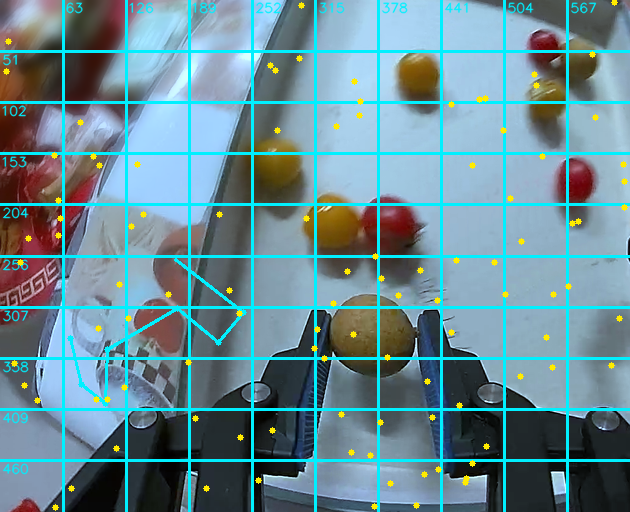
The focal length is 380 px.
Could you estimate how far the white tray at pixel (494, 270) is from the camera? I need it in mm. 151 millimetres.
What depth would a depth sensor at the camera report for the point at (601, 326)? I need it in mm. 142 millimetres.
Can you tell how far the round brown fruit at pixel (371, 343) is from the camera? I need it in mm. 106 millimetres.
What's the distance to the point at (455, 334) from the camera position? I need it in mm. 147 millimetres.
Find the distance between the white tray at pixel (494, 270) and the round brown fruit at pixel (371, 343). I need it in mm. 78 millimetres.
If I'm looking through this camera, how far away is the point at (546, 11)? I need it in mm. 181 millimetres.
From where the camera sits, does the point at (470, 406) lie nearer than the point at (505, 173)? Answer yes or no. Yes.
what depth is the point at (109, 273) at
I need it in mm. 168 millimetres.
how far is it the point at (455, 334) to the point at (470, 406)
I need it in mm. 74 millimetres.
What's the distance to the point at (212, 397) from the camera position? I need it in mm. 146 millimetres.
